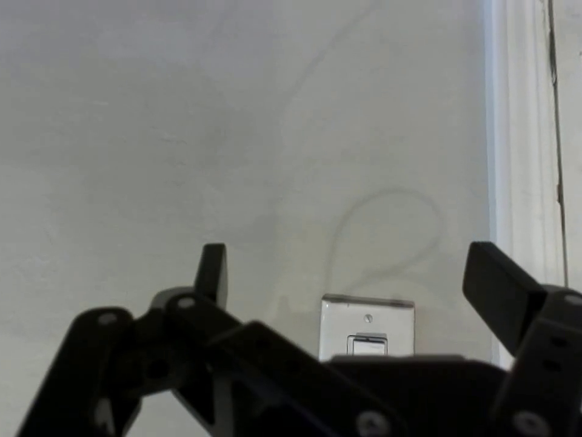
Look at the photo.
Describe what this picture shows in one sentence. A black gripper is held in front of a pale wall with a silver-coloured light switch, next to white trim on the right.
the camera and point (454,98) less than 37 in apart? Yes
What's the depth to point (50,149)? Roughly 16.1 in
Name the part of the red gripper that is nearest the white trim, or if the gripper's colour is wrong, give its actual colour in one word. Black
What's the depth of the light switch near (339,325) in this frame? Roughly 15.1 in
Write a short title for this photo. Gripper facing a light switch
